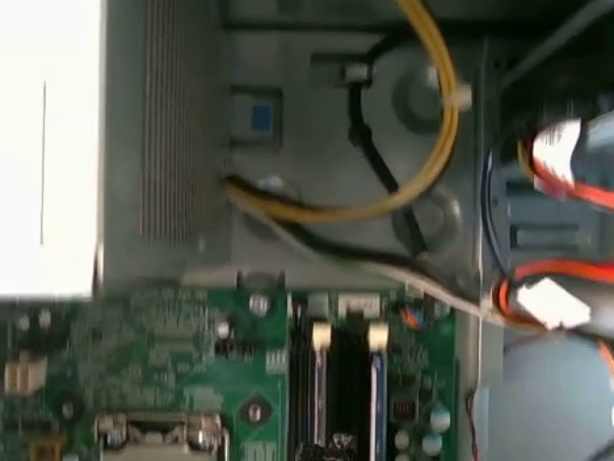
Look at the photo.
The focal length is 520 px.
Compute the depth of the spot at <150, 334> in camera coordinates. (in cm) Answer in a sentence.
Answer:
The camera sees the spot at <150, 334> at a depth of 21 cm.
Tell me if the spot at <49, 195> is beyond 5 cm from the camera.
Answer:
Yes.
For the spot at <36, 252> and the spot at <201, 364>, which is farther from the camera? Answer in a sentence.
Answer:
Of the spot at <36, 252> and the spot at <201, 364>, the one with the larger depth is the spot at <201, 364>.
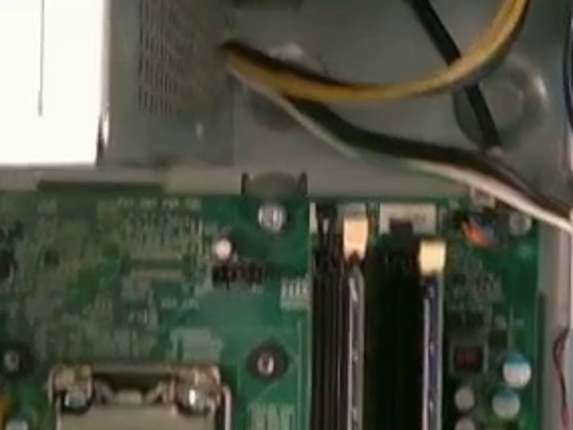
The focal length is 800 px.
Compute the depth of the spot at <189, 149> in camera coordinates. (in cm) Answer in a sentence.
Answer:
The camera sees the spot at <189, 149> at a depth of 16 cm.
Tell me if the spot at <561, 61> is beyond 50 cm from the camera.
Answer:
No.
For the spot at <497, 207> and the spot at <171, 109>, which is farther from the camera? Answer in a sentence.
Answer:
Of the spot at <497, 207> and the spot at <171, 109>, the one with the larger depth is the spot at <497, 207>.
